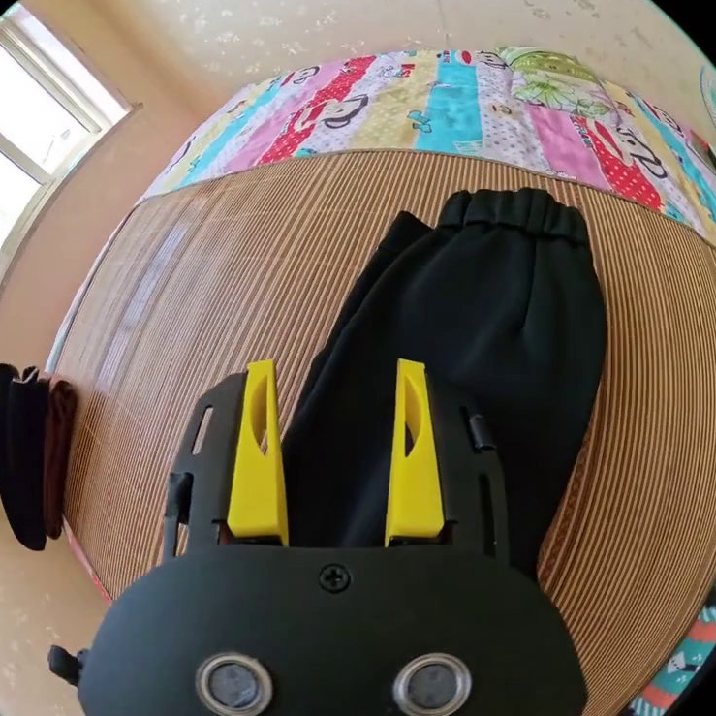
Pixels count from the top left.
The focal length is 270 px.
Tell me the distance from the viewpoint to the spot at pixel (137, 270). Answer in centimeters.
About 43.0 centimeters.
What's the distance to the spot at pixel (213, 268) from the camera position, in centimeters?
34.7 centimeters, roughly.
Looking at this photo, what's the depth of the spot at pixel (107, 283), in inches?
The camera is 18.5 inches from the spot at pixel (107, 283).
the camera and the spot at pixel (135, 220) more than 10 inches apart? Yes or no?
yes
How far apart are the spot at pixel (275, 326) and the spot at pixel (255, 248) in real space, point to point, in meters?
Just about 0.135 meters.
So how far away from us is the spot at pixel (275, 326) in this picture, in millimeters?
Estimated at 281 millimeters.
